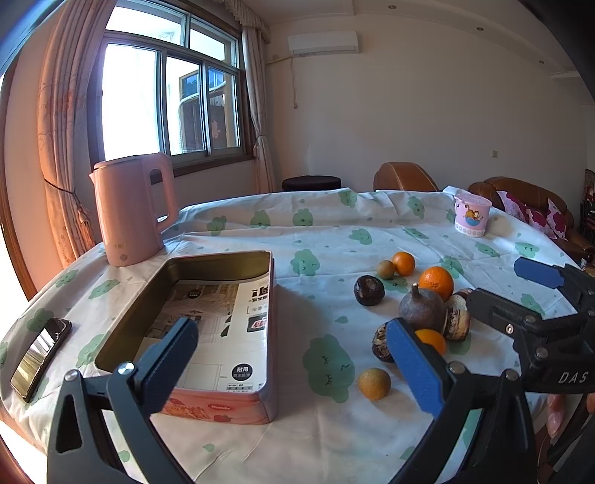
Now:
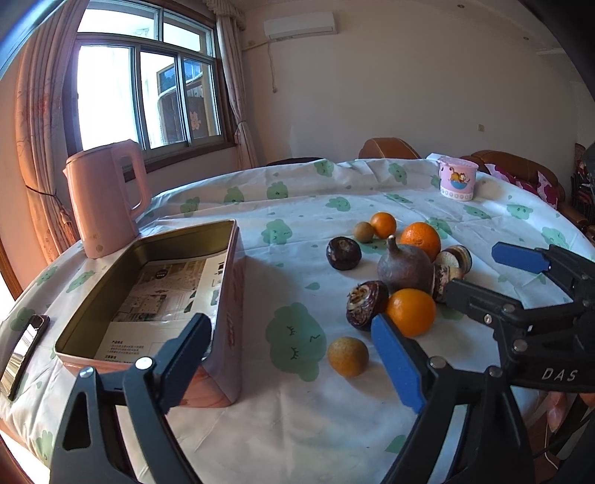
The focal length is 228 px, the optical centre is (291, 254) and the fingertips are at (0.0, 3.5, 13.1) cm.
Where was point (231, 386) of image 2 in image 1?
[272, 407]
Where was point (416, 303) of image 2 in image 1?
[430, 337]
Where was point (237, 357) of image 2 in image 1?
[275, 382]
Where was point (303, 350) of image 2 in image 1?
[335, 376]
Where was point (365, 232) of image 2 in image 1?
[388, 270]
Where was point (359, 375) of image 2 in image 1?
[381, 399]
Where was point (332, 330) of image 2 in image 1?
[359, 361]
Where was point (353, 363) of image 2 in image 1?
[379, 390]
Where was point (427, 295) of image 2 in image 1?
[439, 334]
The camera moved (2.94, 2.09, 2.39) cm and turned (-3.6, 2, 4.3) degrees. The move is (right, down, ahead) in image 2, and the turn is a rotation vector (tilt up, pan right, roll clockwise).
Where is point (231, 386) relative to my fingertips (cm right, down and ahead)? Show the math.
In image 1: (272, 407)
Lens distortion: too large to triangulate
Estimated depth ≈ 11.5 cm
Right of the camera ≈ -3.5 cm
Down from the camera ≈ 7.8 cm
Offset = (right, down, depth) - fingertips = (-3.5, 7.8, 11.5) - (0.0, 3.5, 13.1) = (-3.5, 4.3, -1.6) cm
Between the fingers? no
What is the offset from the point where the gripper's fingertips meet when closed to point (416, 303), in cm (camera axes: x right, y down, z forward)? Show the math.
In image 1: (430, 337)
Lens distortion: too large to triangulate
Estimated depth ≈ 13.6 cm
Right of the camera ≈ 8.5 cm
Down from the camera ≈ 3.3 cm
Offset = (right, down, depth) - fingertips = (8.5, 3.3, 13.6) - (0.0, 3.5, 13.1) = (8.5, -0.2, 0.5) cm
Between the fingers? no
